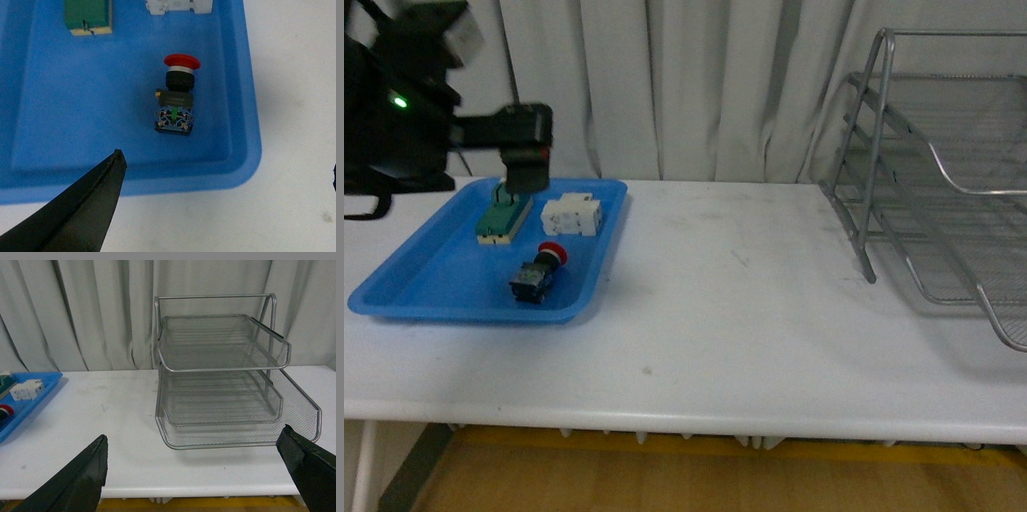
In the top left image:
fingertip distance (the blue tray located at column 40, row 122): 23 cm
